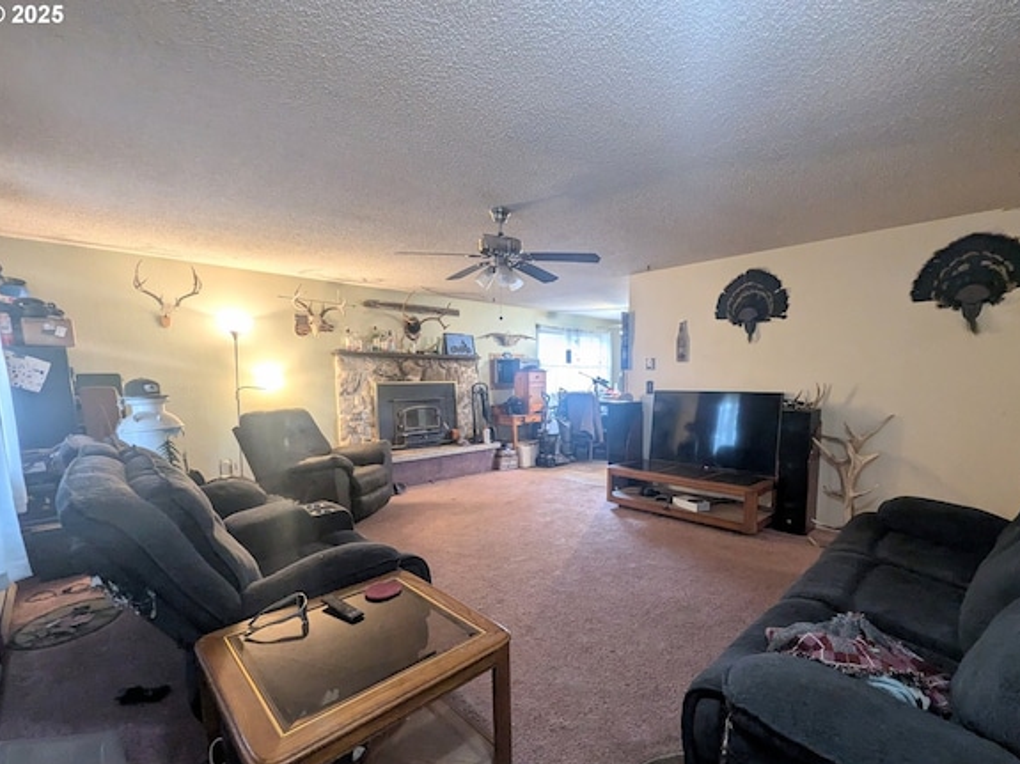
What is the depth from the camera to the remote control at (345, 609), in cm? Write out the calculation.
Edge pixels: (321, 599), (362, 621)
Physical size across the line of sight ≈ 15.6 cm
Size in the image = √((362 − 321)² + (621 − 599)²) = 47 px
Focal length ≈ 470 px
Distance = focal length × physical size ÷ size in the image = 470 × 15.6 ÷ 47 = 156.0 cm
